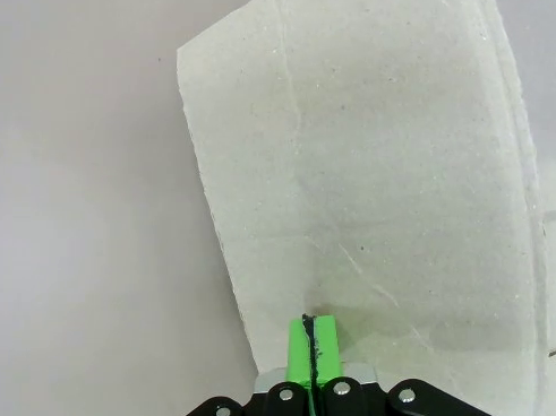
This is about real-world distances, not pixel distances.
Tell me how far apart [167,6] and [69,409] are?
0.29 meters

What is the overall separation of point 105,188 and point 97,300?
0.238ft

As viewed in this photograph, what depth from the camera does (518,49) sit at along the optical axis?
0.18 metres

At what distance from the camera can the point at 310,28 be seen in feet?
0.43

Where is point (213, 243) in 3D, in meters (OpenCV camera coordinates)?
(-0.035, 0.019, 0.221)

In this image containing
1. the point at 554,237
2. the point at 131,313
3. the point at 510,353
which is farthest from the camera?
the point at 131,313

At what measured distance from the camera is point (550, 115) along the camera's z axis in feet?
0.59

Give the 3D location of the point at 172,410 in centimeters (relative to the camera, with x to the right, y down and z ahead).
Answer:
(-7.1, 13.6, 24.6)

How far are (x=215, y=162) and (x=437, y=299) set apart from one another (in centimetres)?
10.2

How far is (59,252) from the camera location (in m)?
0.23

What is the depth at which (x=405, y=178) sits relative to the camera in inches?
5.12

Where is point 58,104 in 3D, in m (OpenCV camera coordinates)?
(-0.132, -0.064, 0.218)

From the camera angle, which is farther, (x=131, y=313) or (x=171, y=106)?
(x=131, y=313)

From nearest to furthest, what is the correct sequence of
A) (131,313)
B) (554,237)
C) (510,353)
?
(510,353), (554,237), (131,313)

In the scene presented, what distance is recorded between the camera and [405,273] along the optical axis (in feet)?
0.46

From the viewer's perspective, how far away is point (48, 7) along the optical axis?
208 millimetres

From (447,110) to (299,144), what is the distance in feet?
0.18

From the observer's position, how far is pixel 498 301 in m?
0.12

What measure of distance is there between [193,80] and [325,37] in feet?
0.20

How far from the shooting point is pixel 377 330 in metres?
0.15

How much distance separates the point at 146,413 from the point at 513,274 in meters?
0.25

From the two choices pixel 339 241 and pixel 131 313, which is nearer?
pixel 339 241

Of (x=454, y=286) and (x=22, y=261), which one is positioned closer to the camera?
(x=454, y=286)
